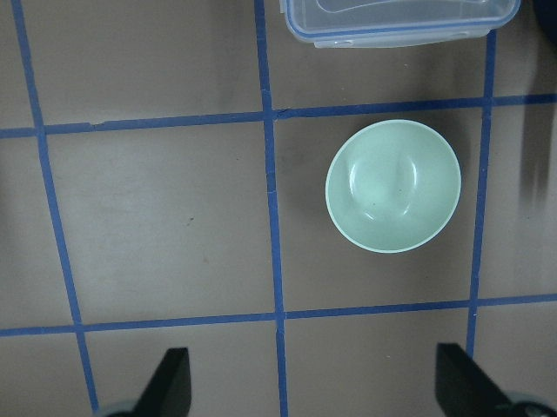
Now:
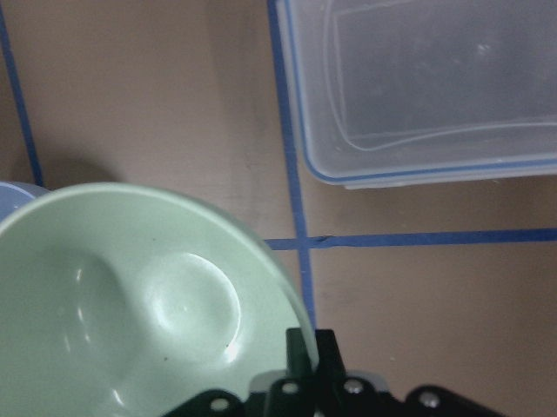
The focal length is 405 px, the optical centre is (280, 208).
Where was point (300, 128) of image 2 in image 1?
out of view
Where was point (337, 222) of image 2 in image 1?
[295, 97]
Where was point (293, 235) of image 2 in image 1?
[260, 109]
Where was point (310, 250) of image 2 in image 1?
[273, 121]
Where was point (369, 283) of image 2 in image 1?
[318, 147]
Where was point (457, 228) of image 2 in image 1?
[380, 101]
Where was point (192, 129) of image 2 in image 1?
[180, 16]
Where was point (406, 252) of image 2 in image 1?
[345, 120]
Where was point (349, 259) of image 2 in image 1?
[303, 127]
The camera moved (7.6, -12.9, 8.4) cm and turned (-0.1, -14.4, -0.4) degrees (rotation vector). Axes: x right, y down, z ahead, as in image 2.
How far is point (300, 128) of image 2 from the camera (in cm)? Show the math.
Match in image 1: out of view, so can't triangulate
Depth by eye ≈ 23.7 cm
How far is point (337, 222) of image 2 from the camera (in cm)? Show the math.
Match in image 1: (295, 97)
Lens distortion: small
With the camera's turn undone = (295, 97) rotated by (0.1, 14.4, 0.4) degrees = (401, 92)
Shift in y = 92 - 222 = -130 px
Pixels from centre = 92 - 208 = -116 px
Depth = (focal length * move down - pixels from centre * move ahead) / shift = (405 * (-12.9) - (-116) * 8.4) / (-130) = (-5224.5 - (-974.4)) / (-130) = -4250.1 / (-130) = 32.7 cm
